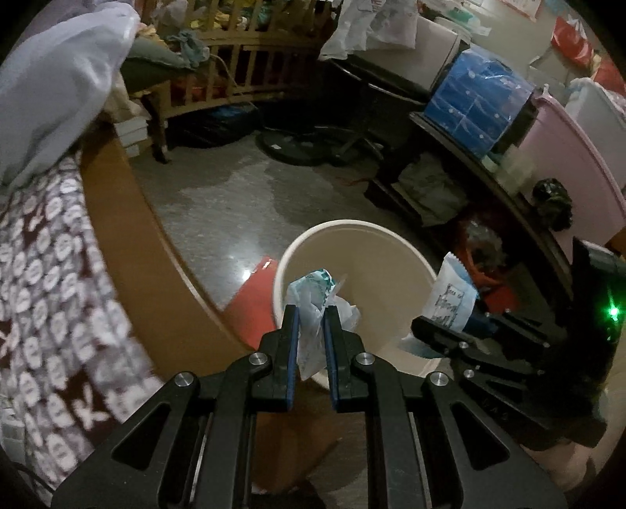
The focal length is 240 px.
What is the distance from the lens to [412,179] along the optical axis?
848mm

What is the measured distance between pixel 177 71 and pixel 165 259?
372 mm

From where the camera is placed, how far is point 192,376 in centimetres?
6.5

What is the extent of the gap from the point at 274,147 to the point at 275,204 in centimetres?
33.1

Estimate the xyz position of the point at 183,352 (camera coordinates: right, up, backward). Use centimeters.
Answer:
(-8.7, -6.6, -14.1)

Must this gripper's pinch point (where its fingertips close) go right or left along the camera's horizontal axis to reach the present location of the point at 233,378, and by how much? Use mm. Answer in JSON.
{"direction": "left", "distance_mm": 23}

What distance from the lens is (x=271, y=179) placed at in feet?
3.04

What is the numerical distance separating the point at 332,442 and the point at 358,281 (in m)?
0.37

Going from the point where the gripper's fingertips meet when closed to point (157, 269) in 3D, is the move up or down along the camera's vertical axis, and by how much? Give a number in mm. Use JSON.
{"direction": "up", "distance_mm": 24}

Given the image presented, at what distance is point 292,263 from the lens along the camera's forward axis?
31.4cm

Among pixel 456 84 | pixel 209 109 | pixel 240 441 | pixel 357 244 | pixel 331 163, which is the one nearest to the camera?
pixel 240 441

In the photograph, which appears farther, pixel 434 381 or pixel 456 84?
pixel 456 84

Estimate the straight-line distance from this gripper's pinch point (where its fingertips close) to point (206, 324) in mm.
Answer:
80

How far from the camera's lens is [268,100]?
950 millimetres

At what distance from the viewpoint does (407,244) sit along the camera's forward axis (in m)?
0.38

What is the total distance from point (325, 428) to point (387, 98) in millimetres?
1029

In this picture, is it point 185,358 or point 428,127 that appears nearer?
point 185,358

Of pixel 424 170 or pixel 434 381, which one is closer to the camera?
pixel 434 381

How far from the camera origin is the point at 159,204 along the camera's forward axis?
713mm

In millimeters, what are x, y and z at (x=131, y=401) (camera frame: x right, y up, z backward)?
(-109, -89, -97)

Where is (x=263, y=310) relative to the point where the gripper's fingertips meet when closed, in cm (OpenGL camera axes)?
(-10.1, -8.6, -38.6)

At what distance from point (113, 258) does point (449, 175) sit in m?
0.96

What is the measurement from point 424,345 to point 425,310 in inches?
1.19

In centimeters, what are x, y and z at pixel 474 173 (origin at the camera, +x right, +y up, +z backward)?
(53.8, 26.7, -61.5)

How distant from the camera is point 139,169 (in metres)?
0.76

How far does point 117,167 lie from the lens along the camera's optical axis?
0.21m

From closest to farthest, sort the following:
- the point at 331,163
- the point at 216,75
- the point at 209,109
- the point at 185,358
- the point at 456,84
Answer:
the point at 185,358 < the point at 456,84 < the point at 216,75 < the point at 209,109 < the point at 331,163
